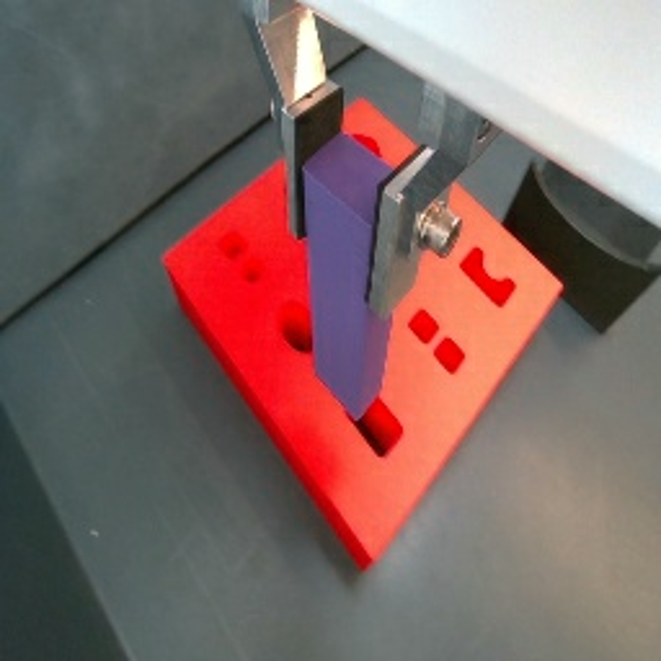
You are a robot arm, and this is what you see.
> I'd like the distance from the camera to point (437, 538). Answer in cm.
Approximately 29.3 cm.
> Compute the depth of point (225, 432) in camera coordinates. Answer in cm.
31.6 cm, roughly.
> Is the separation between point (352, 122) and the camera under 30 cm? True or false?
False
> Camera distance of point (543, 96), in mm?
Roughly 63 mm.
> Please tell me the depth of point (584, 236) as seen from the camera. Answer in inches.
I'd say 13.2 in.
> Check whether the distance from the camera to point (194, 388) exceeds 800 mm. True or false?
False
